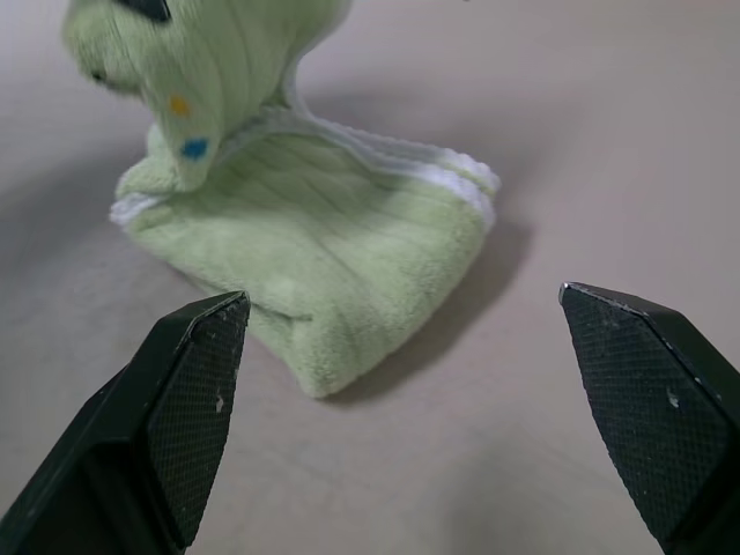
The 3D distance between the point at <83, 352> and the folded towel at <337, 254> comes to 0.112 m.
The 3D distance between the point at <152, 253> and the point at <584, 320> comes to 0.190 m.
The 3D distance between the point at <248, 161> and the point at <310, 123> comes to 0.039 m.
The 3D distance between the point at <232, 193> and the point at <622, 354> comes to 0.181 m.
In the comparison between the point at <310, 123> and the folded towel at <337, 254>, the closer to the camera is the folded towel at <337, 254>.
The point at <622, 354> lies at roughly 0.080 m from the camera.
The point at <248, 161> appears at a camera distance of 0.227 m.
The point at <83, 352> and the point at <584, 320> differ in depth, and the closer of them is the point at <584, 320>.
